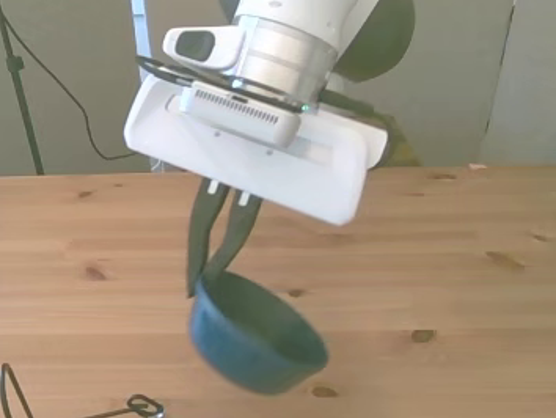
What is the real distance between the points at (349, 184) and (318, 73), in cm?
8.7
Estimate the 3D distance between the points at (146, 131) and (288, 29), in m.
0.14
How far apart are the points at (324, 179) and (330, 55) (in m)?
0.09
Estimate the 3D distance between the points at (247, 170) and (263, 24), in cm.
11.0
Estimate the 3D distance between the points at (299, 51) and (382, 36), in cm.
13.1
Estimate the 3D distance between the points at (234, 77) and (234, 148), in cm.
5.4
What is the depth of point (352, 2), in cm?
46.4
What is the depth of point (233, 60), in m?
0.46
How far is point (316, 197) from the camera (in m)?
0.47
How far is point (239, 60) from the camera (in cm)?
45.6
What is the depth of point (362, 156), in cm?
45.7
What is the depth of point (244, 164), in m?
0.48
